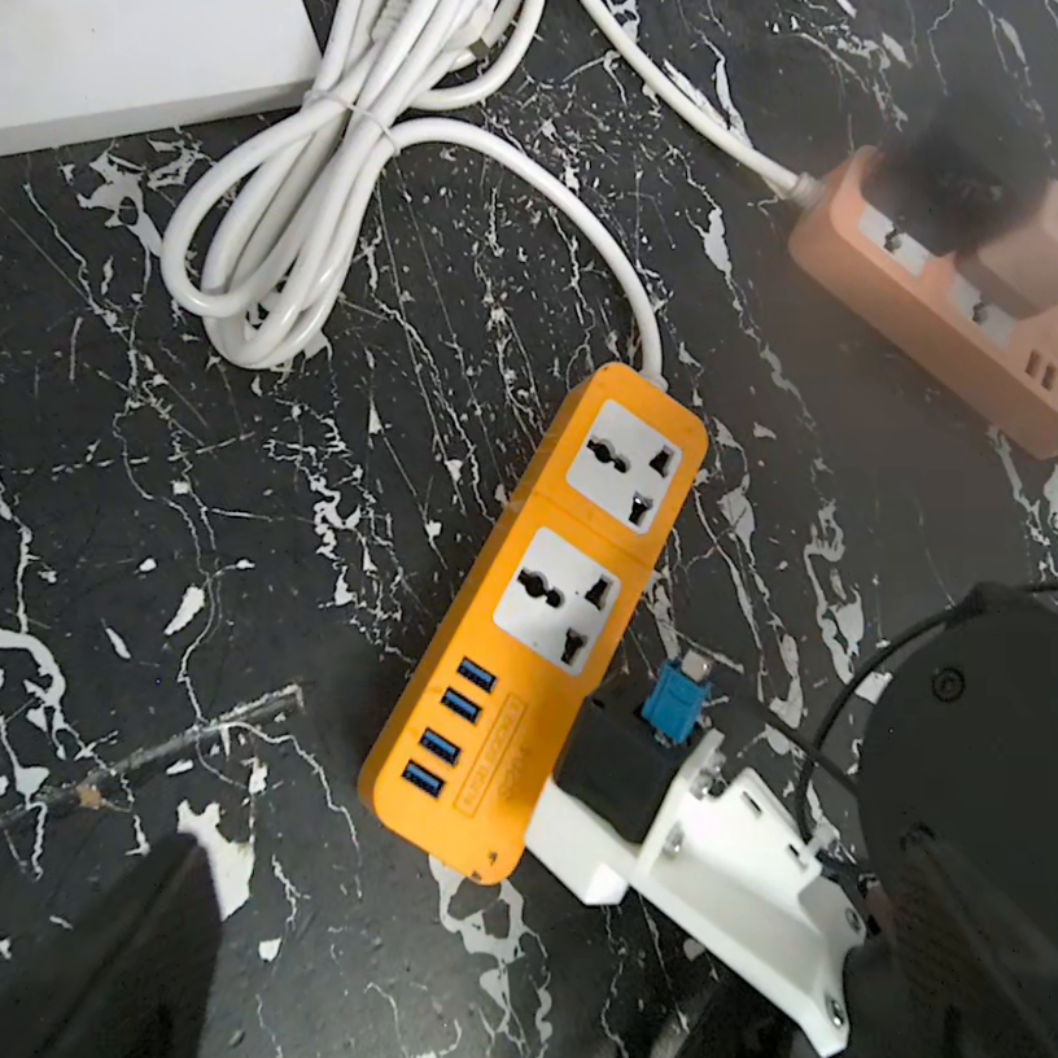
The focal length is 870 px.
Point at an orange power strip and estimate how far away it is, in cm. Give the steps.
Location: (458, 769)
Opposite edges: (422, 847), (669, 397)
Apparent size = √((669 − 422)² + (847 − 397)²) = 513 px
Actual size ≈ 15.4 cm
Distance from the camera = focal length × actual size / apparent size = 870 × 15.4 / 513 = 26.1 cm
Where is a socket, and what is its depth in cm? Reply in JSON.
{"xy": [1028, 370], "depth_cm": 37.2}
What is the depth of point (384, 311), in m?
0.31
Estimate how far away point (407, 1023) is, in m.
0.26
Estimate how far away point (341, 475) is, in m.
0.29
